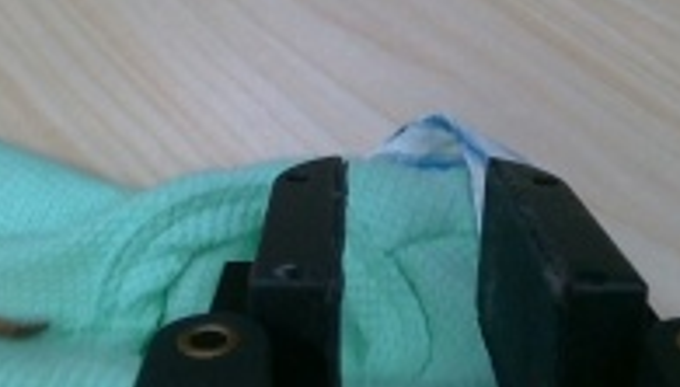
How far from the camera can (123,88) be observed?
20.9 cm

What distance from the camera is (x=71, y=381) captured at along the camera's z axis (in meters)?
0.153

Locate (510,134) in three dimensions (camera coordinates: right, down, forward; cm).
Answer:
(4.5, -1.6, 19.7)

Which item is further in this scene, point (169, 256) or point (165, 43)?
point (165, 43)

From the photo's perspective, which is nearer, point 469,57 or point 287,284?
point 287,284

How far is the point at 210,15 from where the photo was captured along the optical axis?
218mm

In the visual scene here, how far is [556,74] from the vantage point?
205mm

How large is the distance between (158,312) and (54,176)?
4.8 centimetres

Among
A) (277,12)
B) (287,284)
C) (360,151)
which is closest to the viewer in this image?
(287,284)

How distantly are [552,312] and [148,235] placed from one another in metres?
0.113

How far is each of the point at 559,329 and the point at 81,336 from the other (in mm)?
127

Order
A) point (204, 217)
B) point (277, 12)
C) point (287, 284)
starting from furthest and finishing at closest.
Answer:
point (277, 12) > point (204, 217) > point (287, 284)

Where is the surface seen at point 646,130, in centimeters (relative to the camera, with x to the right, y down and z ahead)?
(8.0, -1.6, 19.6)

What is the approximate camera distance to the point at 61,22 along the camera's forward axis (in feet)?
0.720

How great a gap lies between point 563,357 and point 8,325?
138 millimetres

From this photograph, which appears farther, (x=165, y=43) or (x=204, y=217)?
(x=165, y=43)

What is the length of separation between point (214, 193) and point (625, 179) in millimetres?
102

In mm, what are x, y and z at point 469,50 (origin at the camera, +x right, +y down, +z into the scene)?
(36, -40, 209)

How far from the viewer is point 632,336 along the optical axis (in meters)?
0.073

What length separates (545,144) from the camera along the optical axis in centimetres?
19.6

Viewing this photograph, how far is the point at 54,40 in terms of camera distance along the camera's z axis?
0.711 feet

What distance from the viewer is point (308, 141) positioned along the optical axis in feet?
0.653
